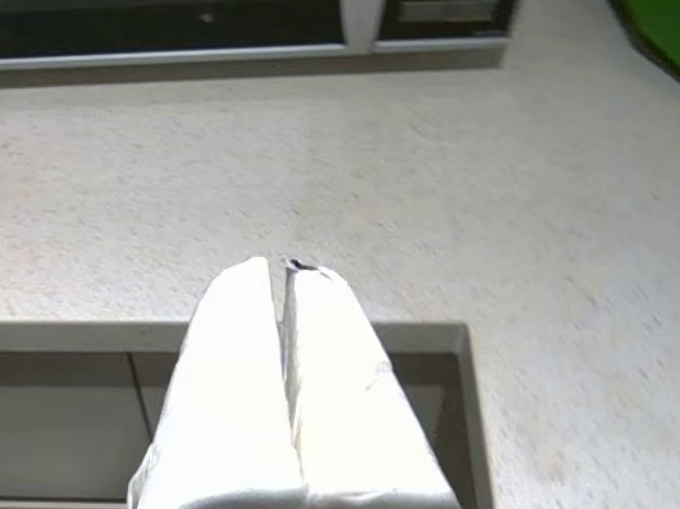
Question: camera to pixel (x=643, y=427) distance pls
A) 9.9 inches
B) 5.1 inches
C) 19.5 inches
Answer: C

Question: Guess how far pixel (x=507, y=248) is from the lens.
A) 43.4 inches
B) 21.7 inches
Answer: B

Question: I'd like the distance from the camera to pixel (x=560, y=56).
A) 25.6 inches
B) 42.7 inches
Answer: A

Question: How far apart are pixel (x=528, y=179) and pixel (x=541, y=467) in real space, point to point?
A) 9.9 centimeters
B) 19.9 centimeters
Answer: B

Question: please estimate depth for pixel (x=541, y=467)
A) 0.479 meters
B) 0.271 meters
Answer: A

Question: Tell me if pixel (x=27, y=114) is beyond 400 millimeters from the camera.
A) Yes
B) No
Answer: A

